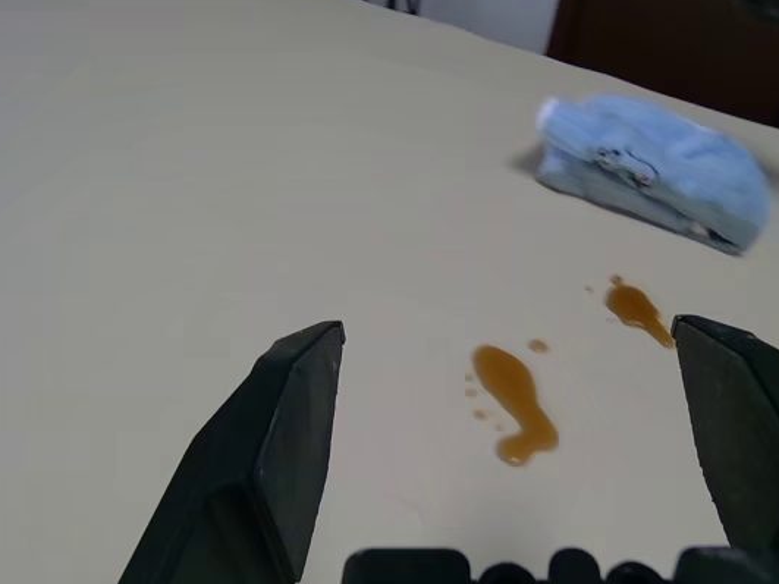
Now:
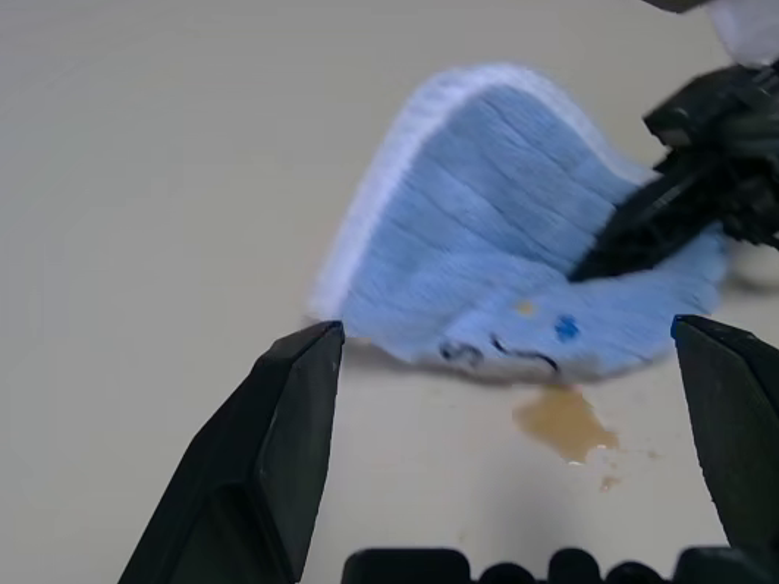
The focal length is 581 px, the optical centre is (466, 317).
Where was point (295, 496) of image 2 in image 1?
on the gripper
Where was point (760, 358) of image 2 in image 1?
on the gripper
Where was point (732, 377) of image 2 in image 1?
on the gripper
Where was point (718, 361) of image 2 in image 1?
on the gripper
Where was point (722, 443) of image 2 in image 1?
on the gripper
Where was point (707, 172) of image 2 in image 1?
moved
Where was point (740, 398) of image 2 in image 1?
on the gripper
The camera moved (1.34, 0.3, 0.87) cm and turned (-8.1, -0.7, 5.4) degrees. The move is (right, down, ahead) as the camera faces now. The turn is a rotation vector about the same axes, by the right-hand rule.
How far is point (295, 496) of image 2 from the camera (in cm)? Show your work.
In image 1: it moves with the camera, so can't triangulate
Depth by eye ≈ 9.1 cm
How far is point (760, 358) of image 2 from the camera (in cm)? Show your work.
In image 1: it moves with the camera, so can't triangulate
Depth by eye ≈ 9.5 cm
